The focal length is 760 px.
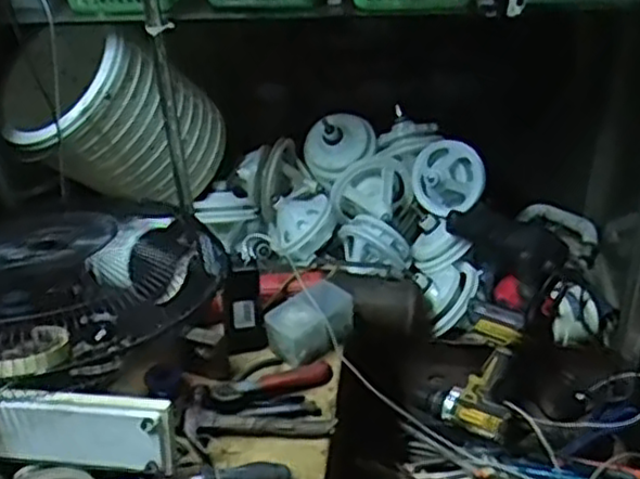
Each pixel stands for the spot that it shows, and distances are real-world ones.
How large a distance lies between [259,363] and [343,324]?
0.497 feet

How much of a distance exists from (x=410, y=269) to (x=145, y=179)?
1.760 feet

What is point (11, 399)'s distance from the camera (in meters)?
0.97

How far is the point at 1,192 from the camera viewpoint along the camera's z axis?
1.33 metres

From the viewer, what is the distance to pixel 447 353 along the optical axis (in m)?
1.40

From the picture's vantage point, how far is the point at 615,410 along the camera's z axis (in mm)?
1333

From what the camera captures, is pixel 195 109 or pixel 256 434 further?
pixel 195 109

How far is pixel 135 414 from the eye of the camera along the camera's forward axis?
0.94 m

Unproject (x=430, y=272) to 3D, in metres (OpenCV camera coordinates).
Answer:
(0.212, 0.064, 1.469)

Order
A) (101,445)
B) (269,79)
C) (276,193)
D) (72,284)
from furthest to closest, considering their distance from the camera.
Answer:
1. (269,79)
2. (276,193)
3. (72,284)
4. (101,445)

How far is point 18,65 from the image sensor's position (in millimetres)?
1279

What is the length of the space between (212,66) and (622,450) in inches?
46.57

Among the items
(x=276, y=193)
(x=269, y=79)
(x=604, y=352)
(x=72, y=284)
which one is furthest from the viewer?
(x=269, y=79)

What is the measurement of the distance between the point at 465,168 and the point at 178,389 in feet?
2.26

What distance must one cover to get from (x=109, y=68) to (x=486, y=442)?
2.904 feet

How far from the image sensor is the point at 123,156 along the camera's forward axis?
4.330 ft

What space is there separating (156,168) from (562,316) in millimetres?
772

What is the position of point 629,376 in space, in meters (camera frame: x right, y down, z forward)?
(0.542, 0.240, 1.340)

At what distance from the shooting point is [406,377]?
1418mm

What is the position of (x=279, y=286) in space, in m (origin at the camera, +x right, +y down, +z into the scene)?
(-0.066, 0.077, 1.244)

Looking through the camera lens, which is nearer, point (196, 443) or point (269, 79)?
point (196, 443)

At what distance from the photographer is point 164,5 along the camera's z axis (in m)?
1.15

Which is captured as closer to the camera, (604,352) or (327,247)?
(604,352)
